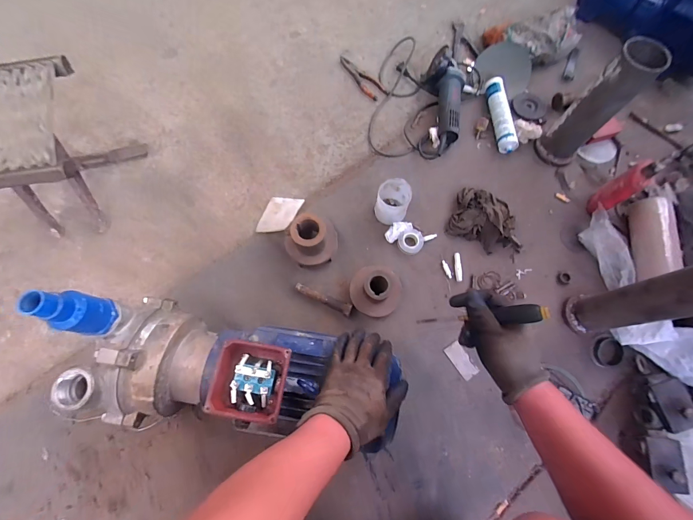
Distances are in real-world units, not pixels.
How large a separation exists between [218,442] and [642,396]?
890mm

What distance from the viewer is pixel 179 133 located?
0.934m

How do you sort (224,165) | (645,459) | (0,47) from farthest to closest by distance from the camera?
1. (0,47)
2. (224,165)
3. (645,459)

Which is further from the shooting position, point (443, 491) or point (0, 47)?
point (0, 47)

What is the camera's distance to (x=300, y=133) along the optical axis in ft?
3.093

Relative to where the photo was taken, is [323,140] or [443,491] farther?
[323,140]

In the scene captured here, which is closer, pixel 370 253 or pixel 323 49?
pixel 370 253

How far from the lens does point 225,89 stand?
984 mm

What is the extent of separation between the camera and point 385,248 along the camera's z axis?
81.1 centimetres

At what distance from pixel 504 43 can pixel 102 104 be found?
1245 mm

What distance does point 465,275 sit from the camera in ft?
2.590

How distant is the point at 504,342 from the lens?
0.410 meters

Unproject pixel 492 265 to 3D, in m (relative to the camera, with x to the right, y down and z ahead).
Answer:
(0.362, 0.013, 0.802)

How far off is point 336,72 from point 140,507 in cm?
120.5

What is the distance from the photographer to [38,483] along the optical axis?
0.653 m

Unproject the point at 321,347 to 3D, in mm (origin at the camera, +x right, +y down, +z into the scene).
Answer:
(-44, 153, 567)

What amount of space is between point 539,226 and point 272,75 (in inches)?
34.97

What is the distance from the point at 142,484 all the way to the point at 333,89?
109.8cm

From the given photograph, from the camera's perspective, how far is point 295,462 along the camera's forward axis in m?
0.344

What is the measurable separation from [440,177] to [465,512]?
0.760 metres

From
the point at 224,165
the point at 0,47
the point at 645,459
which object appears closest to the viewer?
the point at 645,459

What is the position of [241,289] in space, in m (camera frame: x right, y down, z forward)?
(-0.247, 0.070, 0.764)

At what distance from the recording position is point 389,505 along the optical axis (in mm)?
637
